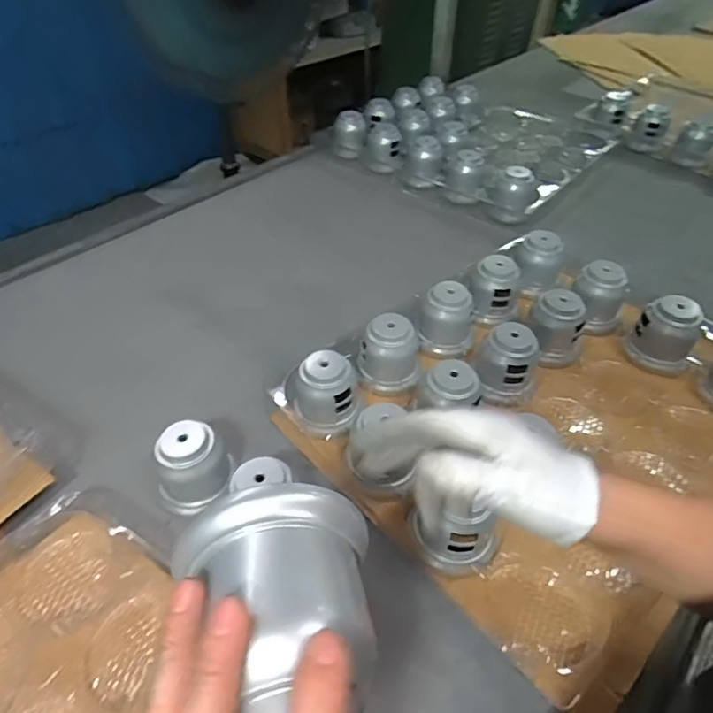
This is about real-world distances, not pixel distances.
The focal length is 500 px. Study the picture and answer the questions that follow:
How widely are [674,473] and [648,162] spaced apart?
3.272 ft

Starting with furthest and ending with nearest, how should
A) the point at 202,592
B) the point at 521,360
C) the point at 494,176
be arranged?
1. the point at 494,176
2. the point at 521,360
3. the point at 202,592

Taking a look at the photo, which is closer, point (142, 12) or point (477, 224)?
point (477, 224)

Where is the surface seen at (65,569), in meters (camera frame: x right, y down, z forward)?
(-0.285, 0.208, 0.487)

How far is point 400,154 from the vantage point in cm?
115.7

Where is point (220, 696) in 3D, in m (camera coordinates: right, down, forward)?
(-0.043, 0.108, 0.158)

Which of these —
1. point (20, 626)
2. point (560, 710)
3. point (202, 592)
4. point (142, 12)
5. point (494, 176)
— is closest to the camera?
point (202, 592)

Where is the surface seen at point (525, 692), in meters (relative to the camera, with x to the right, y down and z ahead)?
(0.145, 0.288, 0.427)

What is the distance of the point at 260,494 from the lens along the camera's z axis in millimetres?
220

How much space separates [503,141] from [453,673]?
1.243 m

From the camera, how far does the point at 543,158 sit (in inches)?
48.59

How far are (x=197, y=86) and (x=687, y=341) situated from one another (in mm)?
1234

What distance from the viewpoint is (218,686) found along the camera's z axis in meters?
0.159

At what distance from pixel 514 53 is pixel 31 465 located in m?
2.364

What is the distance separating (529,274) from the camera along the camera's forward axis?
81.0 cm

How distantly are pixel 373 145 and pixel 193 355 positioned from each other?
666 millimetres

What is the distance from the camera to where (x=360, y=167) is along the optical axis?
3.815 ft

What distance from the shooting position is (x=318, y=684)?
0.529 feet

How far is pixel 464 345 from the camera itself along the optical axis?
0.714m

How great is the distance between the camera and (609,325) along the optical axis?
74.7 cm

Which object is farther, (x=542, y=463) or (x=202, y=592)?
(x=542, y=463)

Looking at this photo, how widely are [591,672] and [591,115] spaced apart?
1.334 m

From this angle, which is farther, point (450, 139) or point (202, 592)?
point (450, 139)
